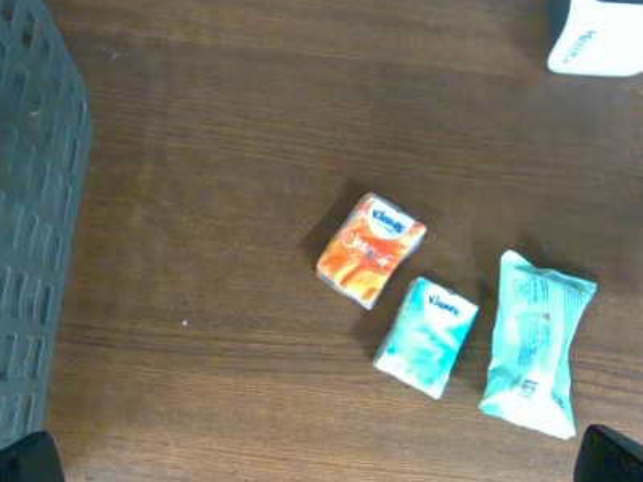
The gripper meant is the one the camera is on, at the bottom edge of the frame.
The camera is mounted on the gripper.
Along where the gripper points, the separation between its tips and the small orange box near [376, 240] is 30 cm.
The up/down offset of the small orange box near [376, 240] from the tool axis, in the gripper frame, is 8 cm down.
